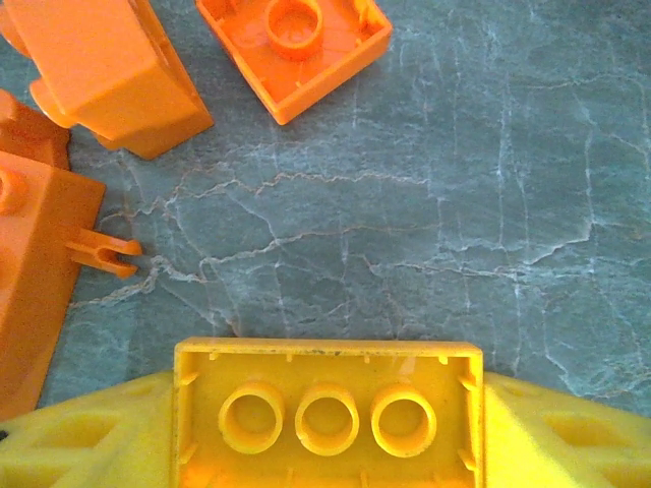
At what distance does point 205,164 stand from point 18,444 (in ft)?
0.214

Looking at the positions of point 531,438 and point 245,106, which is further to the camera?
point 245,106

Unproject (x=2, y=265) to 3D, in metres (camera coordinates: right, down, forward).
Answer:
(-0.065, 0.005, 0.078)

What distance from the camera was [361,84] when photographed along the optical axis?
9.9cm

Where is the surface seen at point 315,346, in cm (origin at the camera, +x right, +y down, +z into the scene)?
(-0.3, 2.2, 8.4)

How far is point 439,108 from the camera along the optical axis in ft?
0.322

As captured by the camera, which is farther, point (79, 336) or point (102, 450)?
point (79, 336)

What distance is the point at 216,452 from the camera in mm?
87

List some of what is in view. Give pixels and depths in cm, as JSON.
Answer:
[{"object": "yellow lego brick", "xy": [328, 412], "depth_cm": 8.6}]

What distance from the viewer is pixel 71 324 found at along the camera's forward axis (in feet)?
0.317

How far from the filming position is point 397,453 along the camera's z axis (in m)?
0.081

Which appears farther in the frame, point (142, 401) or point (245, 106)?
point (245, 106)

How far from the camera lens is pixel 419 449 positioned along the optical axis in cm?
8.2

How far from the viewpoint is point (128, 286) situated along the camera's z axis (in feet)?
0.318

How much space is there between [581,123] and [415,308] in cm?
6.1

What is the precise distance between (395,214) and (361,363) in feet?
0.118

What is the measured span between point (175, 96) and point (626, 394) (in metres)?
0.121

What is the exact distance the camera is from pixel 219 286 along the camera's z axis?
0.096 m
